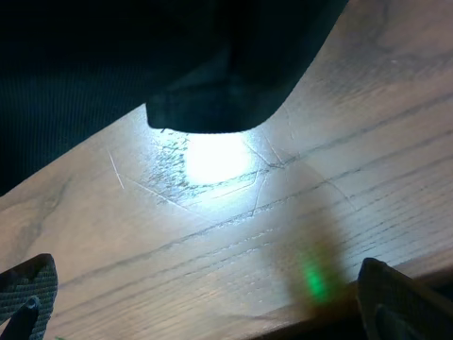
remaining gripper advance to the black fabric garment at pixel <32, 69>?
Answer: 3.6 cm
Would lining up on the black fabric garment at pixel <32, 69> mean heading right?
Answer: nope
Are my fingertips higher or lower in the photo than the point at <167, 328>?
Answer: higher
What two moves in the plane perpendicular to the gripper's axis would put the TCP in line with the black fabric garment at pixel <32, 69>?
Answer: left by 5.9 cm / up by 5.9 cm
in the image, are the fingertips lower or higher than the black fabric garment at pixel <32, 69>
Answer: lower
